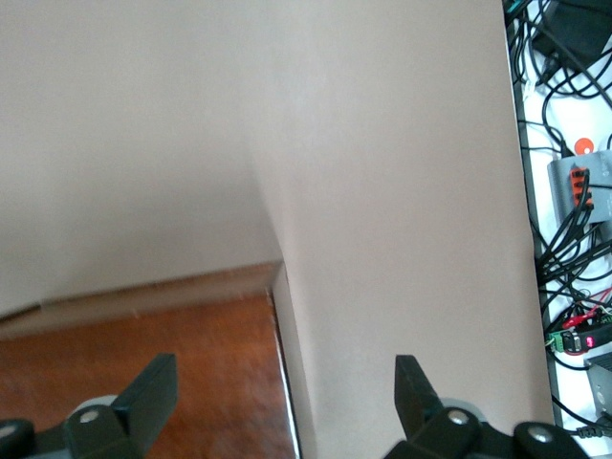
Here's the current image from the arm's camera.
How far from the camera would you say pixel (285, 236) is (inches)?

20.4 in

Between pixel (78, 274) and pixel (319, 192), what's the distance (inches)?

14.0 in

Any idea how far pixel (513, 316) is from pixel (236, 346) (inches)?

16.5 in

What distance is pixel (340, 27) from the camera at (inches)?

20.0 in

